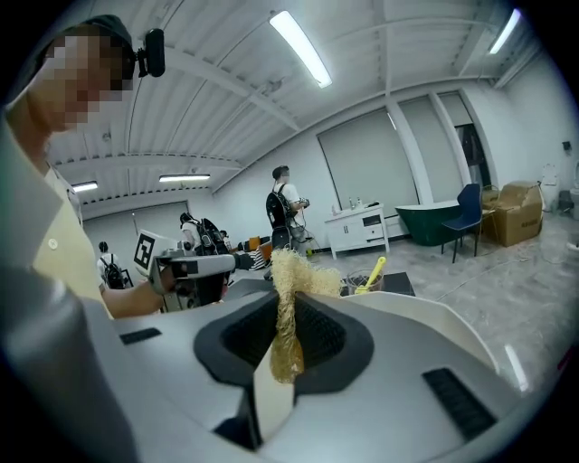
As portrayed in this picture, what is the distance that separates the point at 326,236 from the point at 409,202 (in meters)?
1.864

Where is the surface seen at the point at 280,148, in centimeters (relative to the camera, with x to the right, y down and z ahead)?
(-22.5, -192.1, 311.1)

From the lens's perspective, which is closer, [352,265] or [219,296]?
[219,296]

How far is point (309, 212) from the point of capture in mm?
3077

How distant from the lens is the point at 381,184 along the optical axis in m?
2.313

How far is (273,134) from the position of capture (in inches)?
108.75

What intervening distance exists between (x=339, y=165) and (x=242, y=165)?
2596mm

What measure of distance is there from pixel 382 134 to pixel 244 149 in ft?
10.094

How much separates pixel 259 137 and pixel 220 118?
3.610 feet

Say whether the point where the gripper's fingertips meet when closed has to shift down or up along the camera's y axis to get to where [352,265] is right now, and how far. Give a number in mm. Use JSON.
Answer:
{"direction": "down", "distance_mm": 581}

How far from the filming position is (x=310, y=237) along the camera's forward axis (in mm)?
3009

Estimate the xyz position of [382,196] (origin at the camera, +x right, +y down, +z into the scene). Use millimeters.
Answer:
(1824, -583, 2349)

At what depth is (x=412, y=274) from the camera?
125.6 centimetres

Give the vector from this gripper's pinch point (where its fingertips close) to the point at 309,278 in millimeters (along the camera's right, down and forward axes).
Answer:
(25, -9, 5)

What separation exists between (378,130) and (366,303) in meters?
3.183

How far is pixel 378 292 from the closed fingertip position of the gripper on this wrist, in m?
0.220

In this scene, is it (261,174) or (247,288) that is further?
(261,174)

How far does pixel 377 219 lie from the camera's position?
2.061 metres

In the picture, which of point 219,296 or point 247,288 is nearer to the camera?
point 219,296

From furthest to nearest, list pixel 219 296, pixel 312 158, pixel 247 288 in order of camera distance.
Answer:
pixel 312 158, pixel 247 288, pixel 219 296

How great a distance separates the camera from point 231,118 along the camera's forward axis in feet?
5.945

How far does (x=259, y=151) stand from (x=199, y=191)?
266.2 cm

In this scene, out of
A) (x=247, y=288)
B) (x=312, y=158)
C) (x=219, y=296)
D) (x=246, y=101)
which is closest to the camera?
(x=219, y=296)

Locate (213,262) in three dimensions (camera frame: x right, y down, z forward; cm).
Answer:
(-11.5, 5.6, 19.0)

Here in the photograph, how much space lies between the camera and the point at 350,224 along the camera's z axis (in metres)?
2.239

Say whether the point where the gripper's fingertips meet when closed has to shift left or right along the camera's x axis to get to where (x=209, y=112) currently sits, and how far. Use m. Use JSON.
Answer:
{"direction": "left", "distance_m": 1.219}

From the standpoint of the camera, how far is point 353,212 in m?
2.153
